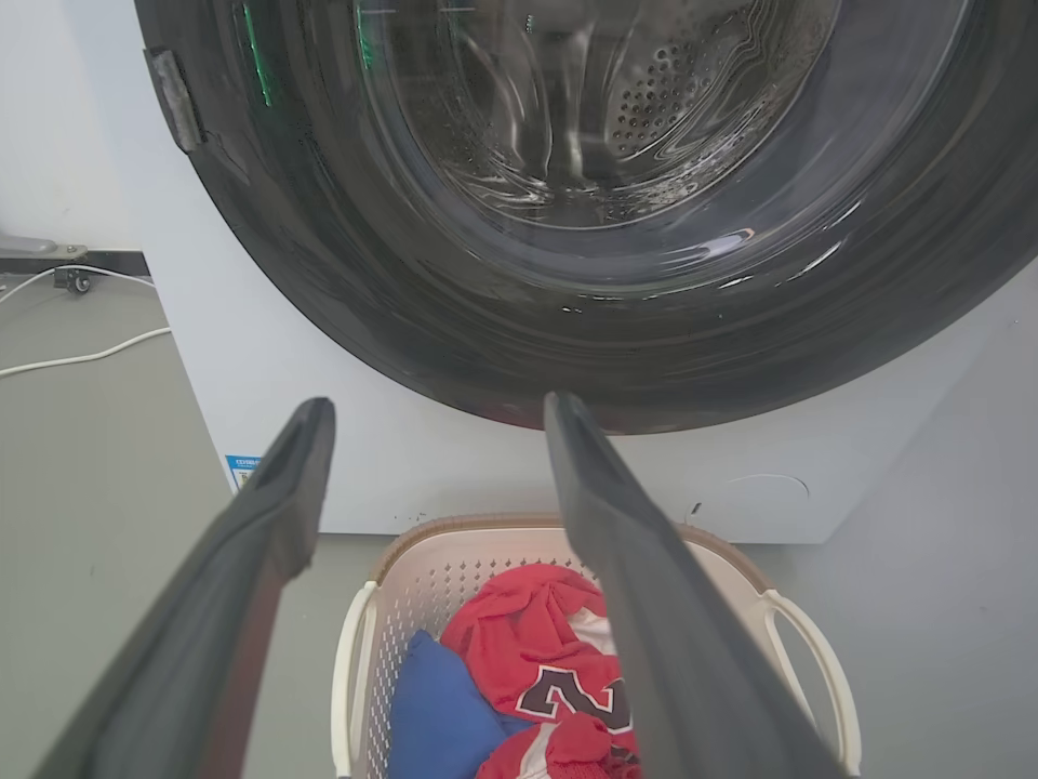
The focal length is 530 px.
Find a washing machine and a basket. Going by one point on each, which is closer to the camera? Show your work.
Washing machine: pixel (691, 209), depth ~ 36.7 cm
Basket: pixel (437, 566), depth ~ 43.4 cm
Comparison: 36.7 < 43.4
Closer: washing machine
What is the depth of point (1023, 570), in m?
0.556
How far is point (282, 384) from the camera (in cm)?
41.3
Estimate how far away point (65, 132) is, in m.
0.849
